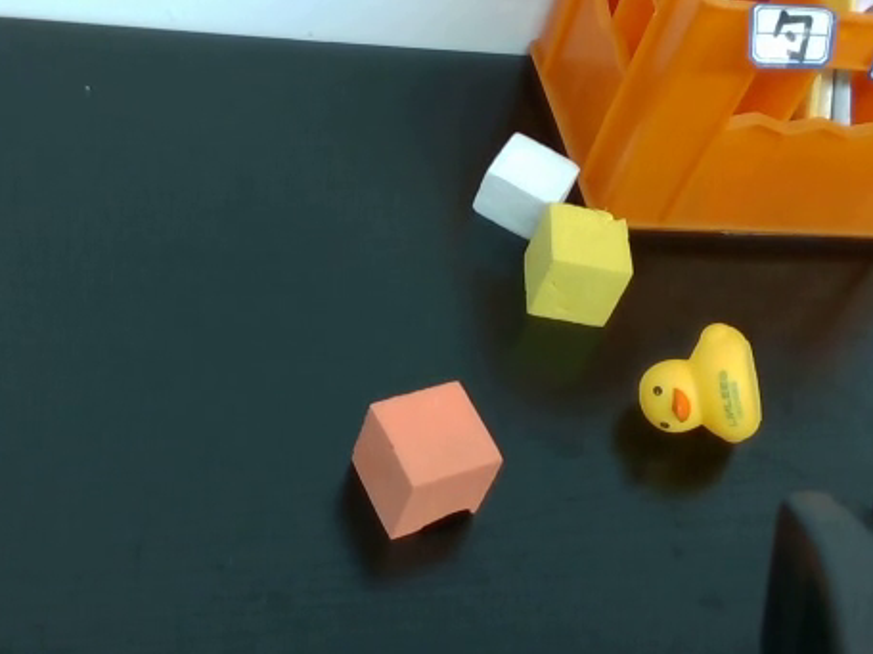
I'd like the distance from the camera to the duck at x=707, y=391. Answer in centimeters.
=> 48.2 centimeters, roughly.
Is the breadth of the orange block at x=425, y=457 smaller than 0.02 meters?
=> no
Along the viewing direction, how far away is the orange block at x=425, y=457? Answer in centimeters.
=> Roughly 41.2 centimeters from the viewpoint.
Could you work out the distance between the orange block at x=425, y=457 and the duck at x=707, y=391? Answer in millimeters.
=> My estimate is 138 millimeters.
